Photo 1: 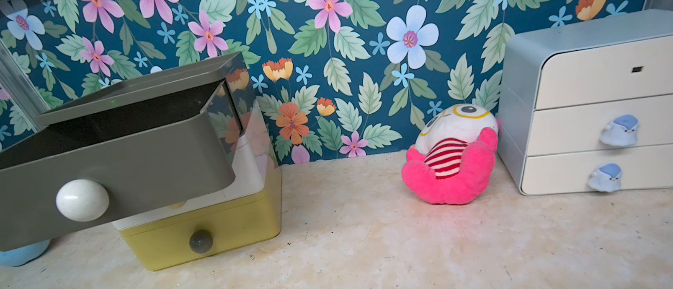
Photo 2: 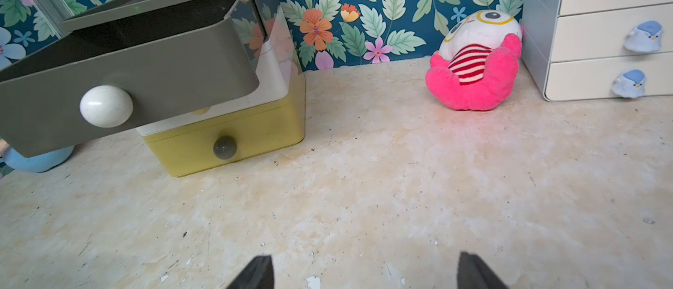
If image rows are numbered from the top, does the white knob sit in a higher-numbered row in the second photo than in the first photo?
no

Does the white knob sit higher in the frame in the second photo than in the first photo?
yes

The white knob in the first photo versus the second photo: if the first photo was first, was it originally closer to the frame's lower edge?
yes

